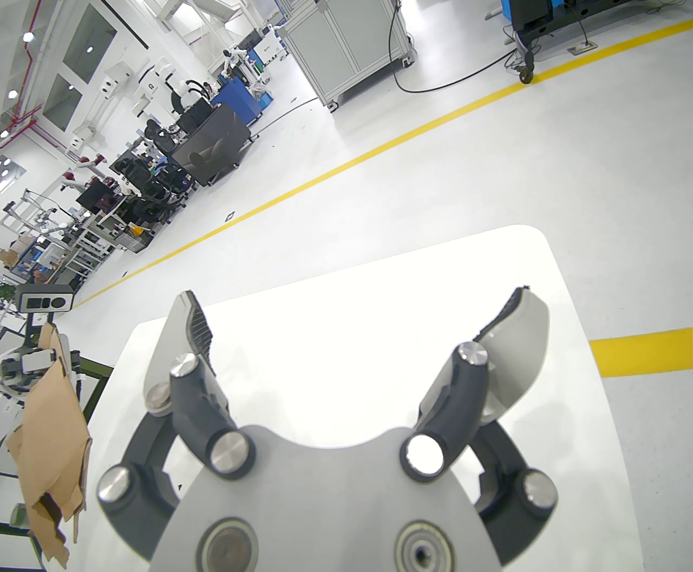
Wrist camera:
The camera sees point (300,173) at a depth of 7.4 ft.
The camera's distance to point (329,352) comes out to 1.1 ft.
The camera's distance to point (564,437) comes out to 0.6 ft.
Along the camera's viewing axis, point (354,260) is 4.3 ft out.
Between point (272,395) and point (398,73), the object deeper in the scene is point (398,73).
In camera coordinates, point (561,49) has a depth of 4.5 ft.
The actual distance between point (561,49) and point (398,73) is close to 4.8 ft.
Point (300,173) and point (354,260) sit about 4.2 ft from each other.
